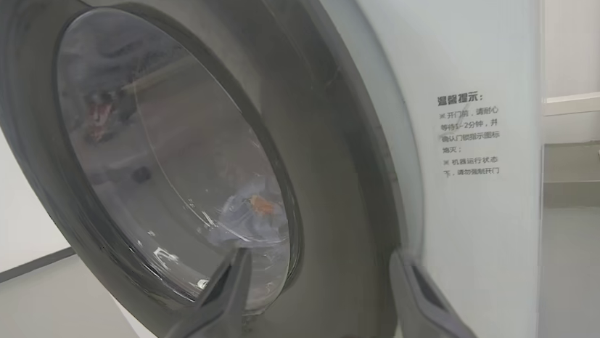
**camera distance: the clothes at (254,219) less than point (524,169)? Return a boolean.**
False

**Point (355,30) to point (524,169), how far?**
0.12 metres

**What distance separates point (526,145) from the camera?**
0.18 metres

